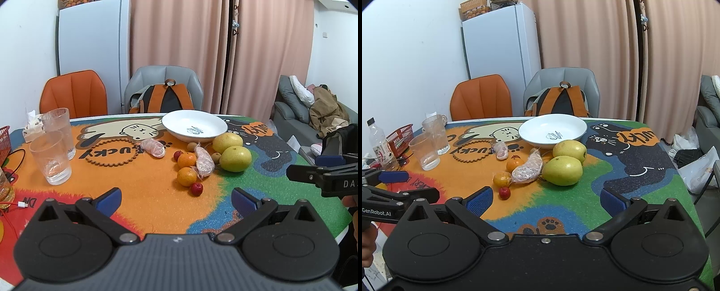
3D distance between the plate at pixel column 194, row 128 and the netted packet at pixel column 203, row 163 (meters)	0.22
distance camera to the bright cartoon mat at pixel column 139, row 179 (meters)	0.35
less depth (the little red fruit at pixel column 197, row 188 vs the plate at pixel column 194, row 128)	little red fruit
